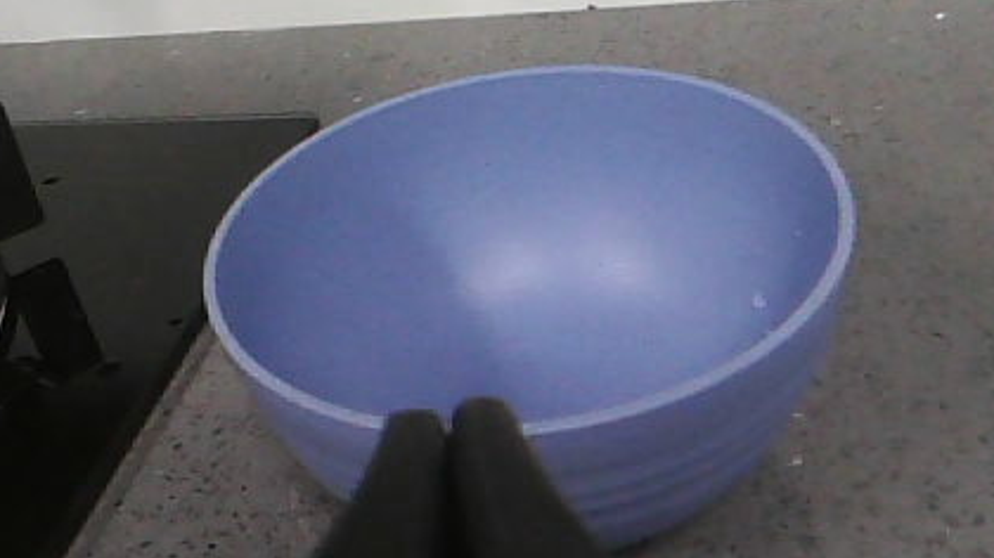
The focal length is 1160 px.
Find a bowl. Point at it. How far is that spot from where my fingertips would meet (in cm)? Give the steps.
Where the fingertips would meet: at (463, 490), depth ≈ 11.7 cm
Bowl: at (607, 249), depth ≈ 33.3 cm
Ahead = object depth - fingertip depth = 33.3 - 11.7 = 21.6 cm
Right of the fingertips ≈ 4.3 cm
Down from the fingertips ≈ -1.1 cm
Straight-line distance = √(ahead² + right² + down²) = √(21.6² + 4.3² + (-1.1)²) = 22.1 cm
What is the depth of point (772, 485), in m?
0.281
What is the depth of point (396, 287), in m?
0.330
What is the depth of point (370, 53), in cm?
53.8
